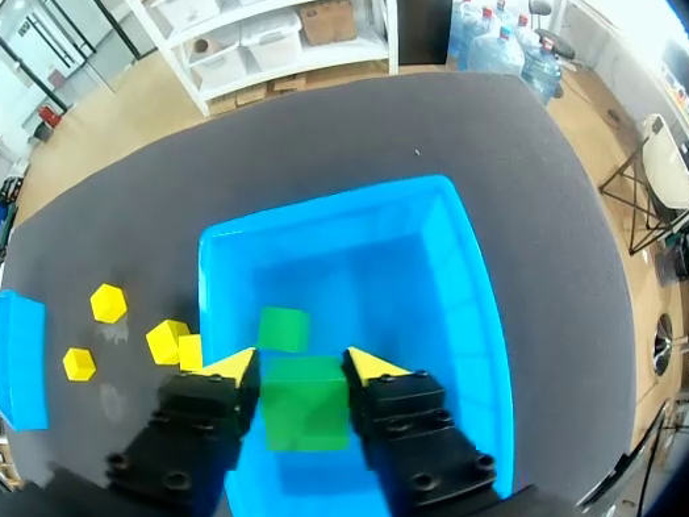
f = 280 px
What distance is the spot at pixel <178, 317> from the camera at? It's roughly 0.227 m from the lens.
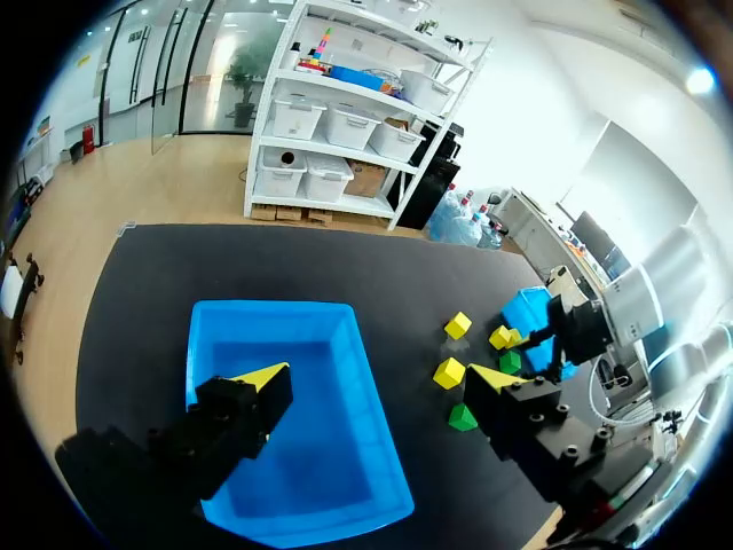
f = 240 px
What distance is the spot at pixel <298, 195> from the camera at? It's roughly 1.482 m from the lens.
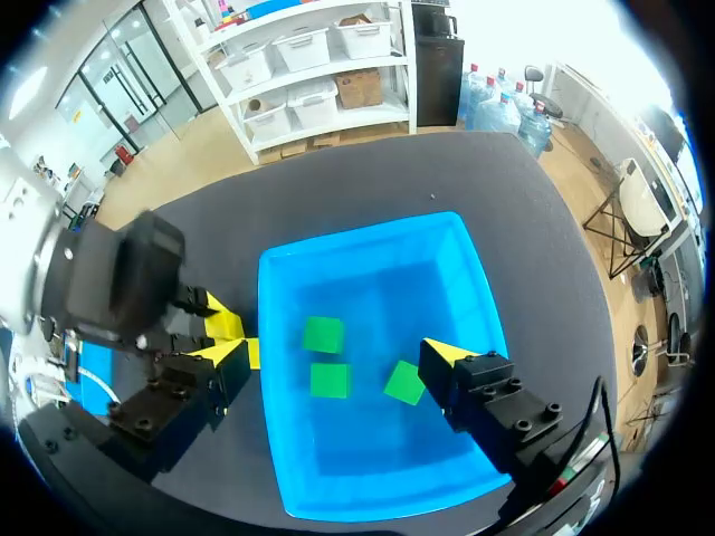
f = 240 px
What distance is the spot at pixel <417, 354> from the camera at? It's roughly 0.194 m from the lens.
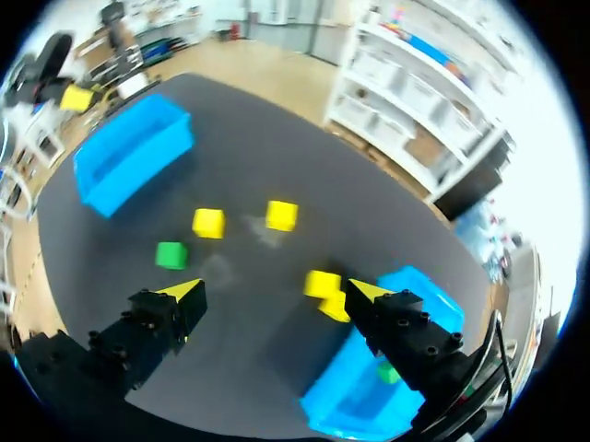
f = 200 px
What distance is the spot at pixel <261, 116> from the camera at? It's roughly 0.385 m from the lens.
